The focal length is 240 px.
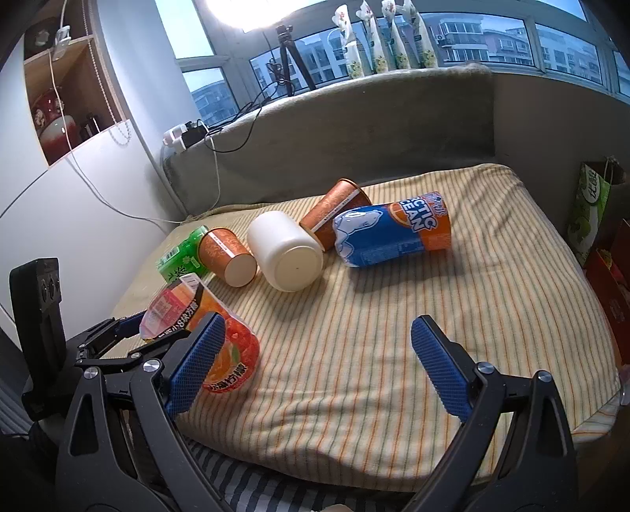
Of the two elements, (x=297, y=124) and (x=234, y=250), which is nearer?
(x=234, y=250)

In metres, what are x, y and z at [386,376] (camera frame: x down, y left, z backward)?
(0.104, -0.057, -0.173)

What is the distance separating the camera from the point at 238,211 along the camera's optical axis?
54.7 centimetres

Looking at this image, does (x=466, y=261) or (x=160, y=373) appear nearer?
(x=160, y=373)

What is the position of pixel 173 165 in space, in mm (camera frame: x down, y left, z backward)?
(-240, 412, -580)

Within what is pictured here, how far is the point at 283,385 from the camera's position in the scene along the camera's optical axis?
0.195 metres

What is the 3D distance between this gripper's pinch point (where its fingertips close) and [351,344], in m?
0.099

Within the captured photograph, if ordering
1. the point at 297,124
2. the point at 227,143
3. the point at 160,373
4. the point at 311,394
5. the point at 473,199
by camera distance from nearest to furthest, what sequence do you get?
1. the point at 160,373
2. the point at 311,394
3. the point at 473,199
4. the point at 297,124
5. the point at 227,143

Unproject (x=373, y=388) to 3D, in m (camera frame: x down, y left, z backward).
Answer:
(0.112, -0.046, -0.169)

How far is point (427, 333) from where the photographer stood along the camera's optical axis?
96 millimetres

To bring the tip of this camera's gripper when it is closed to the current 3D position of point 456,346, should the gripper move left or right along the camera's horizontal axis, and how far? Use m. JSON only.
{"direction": "right", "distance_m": 0.056}

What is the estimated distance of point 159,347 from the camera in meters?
0.133

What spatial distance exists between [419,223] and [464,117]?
1.011 ft

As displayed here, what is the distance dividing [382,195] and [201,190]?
491mm

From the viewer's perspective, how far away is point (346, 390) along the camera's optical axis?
0.573 ft

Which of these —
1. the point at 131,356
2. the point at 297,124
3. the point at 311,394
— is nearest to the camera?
the point at 131,356

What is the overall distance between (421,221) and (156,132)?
2.636 feet

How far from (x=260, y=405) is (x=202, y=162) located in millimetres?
570

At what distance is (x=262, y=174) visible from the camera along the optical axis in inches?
20.89

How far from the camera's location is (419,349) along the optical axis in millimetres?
103

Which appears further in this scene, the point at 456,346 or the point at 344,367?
the point at 344,367

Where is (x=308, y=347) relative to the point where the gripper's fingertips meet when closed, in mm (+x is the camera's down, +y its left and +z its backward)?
(59, 9, -93)

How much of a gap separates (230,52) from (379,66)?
95.8cm

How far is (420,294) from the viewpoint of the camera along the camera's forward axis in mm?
223

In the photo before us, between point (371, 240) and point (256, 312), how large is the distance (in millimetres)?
159

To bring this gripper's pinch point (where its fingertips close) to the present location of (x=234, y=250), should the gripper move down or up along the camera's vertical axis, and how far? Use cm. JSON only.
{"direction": "up", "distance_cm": 3.4}

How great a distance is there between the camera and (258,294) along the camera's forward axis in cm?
30.6
